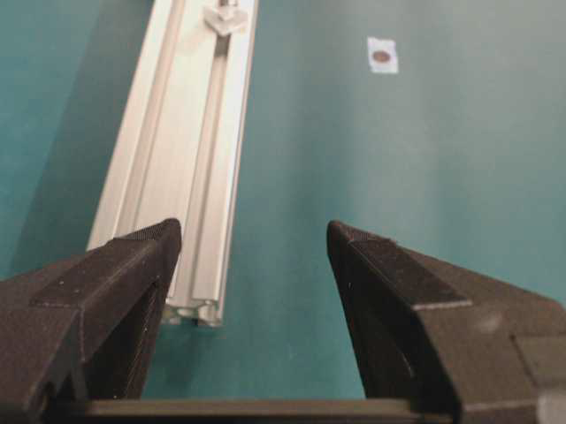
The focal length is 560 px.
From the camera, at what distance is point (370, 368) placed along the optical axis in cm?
12.7

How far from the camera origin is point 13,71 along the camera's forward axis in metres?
0.352

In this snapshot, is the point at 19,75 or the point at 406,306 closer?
the point at 406,306

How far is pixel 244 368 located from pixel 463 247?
12.3cm

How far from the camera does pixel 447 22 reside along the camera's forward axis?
403mm

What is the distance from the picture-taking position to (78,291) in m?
0.103

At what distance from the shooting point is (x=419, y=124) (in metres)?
0.334

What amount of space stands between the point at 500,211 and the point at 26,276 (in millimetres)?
246

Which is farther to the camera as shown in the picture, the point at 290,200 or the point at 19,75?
the point at 19,75

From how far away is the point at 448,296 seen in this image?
0.097 metres

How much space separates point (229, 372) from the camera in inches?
9.30

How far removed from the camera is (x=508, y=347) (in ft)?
0.282

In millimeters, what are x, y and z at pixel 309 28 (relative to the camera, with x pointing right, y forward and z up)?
(26, 393, 125)

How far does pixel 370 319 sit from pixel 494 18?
0.351 meters

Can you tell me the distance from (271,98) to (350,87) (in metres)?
0.051

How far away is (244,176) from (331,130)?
0.204ft

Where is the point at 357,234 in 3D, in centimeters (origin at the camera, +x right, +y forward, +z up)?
(2.1, 14.3, -0.7)

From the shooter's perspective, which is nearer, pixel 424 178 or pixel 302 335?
pixel 302 335

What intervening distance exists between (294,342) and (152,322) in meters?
0.116

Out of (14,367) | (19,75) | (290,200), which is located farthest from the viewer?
(19,75)

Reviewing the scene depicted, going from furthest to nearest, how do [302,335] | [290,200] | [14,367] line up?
[290,200] → [302,335] → [14,367]

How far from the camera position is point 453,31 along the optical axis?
15.59 inches

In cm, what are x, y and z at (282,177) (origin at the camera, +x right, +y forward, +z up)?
(0.5, 30.2, 1.6)
